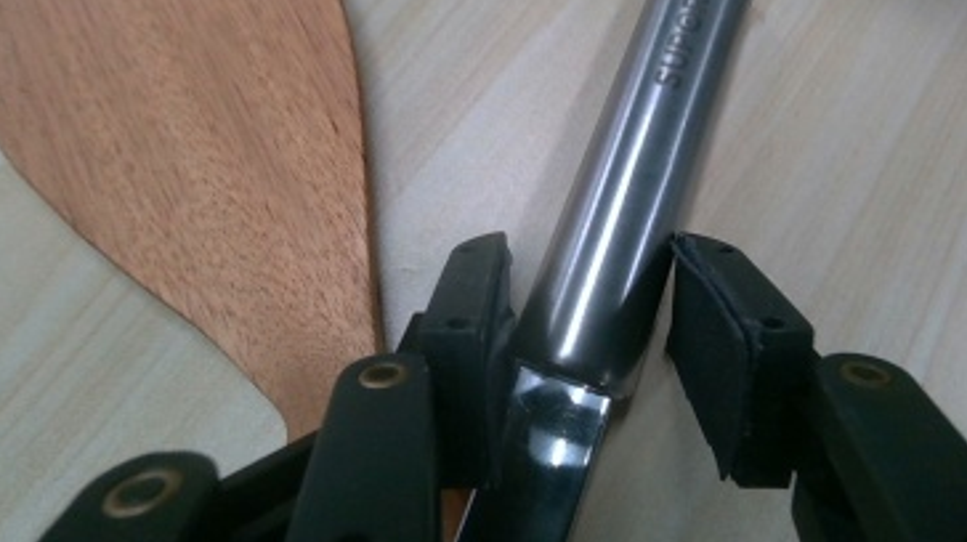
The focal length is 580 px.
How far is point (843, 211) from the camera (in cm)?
12.6
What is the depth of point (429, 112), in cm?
12.7
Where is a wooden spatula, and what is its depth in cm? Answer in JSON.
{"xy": [166, 102], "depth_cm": 11.7}
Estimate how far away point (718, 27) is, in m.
0.10
